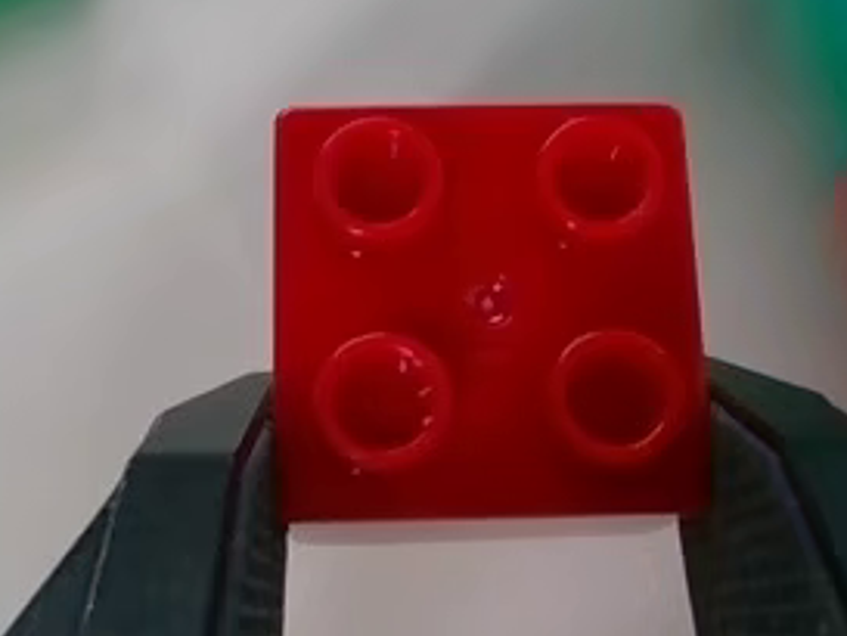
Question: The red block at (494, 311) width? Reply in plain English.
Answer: Just about 3.2 centimetres.

